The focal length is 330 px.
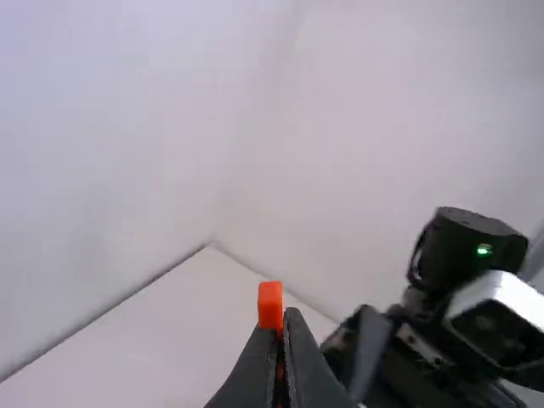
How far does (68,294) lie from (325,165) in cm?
68.2

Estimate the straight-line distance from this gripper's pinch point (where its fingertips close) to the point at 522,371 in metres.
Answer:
0.162

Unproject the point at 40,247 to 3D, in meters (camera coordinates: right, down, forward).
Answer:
(-0.333, 0.056, 0.457)

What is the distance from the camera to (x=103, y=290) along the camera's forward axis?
0.653 meters

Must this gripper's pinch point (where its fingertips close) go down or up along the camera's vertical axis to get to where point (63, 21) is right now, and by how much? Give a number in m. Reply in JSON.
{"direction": "up", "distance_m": 0.234}

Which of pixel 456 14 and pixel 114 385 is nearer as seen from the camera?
pixel 114 385

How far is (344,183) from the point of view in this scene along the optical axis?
0.943 m

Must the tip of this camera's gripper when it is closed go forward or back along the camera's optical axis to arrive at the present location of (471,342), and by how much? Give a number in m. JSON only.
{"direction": "forward", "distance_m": 0.092}

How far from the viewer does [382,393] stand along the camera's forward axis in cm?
21.5

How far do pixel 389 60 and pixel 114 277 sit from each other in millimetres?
826

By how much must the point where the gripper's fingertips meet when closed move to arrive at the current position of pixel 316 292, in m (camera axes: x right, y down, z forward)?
(0.115, 0.232, 0.939)

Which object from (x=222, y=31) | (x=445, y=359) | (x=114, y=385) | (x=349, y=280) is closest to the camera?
(x=445, y=359)

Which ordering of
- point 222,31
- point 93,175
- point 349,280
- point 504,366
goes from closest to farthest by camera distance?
point 504,366, point 93,175, point 222,31, point 349,280

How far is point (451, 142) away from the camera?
841 mm

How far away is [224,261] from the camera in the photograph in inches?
41.51

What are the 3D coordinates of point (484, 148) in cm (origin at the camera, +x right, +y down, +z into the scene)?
(51.1, -14.7, 82.2)

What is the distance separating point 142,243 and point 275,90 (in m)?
0.554

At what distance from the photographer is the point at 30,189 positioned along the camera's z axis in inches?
15.86

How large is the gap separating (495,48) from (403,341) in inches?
33.24

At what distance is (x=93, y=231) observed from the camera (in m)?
0.548

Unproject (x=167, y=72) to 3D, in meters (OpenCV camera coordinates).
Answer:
(-0.182, -0.219, 0.537)

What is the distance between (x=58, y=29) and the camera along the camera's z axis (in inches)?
13.90

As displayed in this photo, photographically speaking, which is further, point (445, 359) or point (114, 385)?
point (114, 385)

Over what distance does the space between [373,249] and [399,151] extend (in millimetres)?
283

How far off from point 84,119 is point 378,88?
703mm

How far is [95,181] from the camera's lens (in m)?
0.500

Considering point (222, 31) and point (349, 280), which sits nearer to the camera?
point (222, 31)
